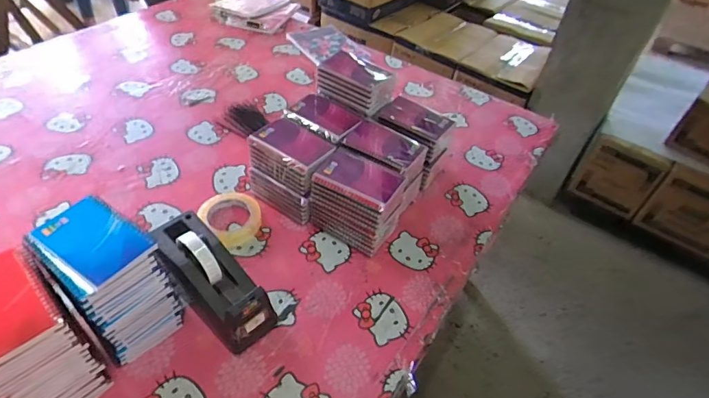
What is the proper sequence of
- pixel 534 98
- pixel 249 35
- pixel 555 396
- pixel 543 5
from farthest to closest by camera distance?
1. pixel 543 5
2. pixel 534 98
3. pixel 555 396
4. pixel 249 35

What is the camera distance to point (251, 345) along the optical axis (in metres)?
0.615

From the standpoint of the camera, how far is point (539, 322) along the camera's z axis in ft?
5.627

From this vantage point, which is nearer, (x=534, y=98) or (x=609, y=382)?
(x=609, y=382)

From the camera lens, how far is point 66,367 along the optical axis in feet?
1.613

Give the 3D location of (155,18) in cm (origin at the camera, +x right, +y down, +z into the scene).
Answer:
(-59.6, -54.1, 130.7)

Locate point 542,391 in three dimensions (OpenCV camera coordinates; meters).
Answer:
(0.658, 0.676, 1.517)

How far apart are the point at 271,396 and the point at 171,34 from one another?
1.061 m

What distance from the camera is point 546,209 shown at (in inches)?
80.96

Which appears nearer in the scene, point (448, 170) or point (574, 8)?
point (448, 170)

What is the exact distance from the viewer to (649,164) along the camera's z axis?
1.729 meters

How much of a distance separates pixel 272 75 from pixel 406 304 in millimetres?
720

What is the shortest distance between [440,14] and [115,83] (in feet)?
5.548

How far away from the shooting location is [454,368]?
56.11 inches

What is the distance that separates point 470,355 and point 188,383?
1142 mm

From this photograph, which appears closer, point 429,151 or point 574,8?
point 429,151

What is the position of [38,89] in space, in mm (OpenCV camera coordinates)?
(-725, -251, 998)

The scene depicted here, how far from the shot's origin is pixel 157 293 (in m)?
0.558

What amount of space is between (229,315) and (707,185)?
1992 mm

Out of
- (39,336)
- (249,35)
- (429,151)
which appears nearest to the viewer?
(39,336)

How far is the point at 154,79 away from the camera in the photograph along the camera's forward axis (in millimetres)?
1063

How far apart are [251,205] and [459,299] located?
3.509 ft

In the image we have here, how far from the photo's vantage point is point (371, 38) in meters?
2.137
